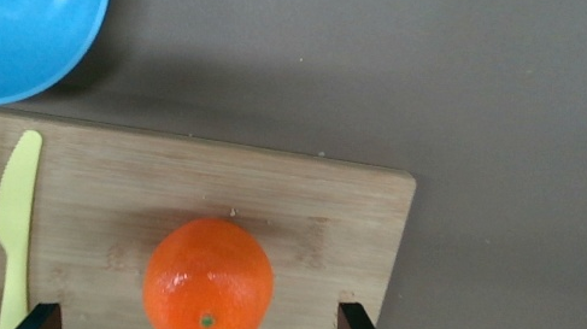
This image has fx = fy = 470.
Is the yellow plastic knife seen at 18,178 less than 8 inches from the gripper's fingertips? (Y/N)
Y.
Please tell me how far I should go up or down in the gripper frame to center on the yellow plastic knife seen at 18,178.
Up by 1.1 inches.
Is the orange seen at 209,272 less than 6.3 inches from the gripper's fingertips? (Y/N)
Y.
